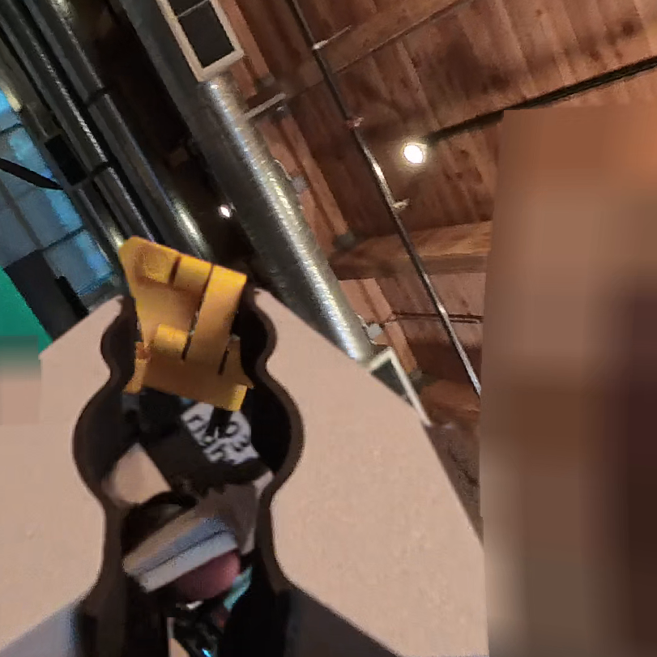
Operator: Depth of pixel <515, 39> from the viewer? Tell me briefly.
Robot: From the lens, pixel <515, 39> is about 3190 millimetres away.
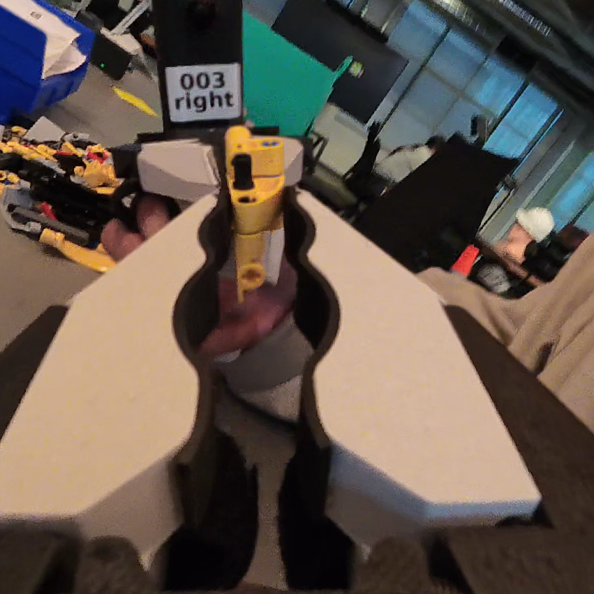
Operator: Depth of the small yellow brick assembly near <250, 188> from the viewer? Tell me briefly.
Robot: From the lens, the small yellow brick assembly near <250, 188> is about 143 millimetres away.
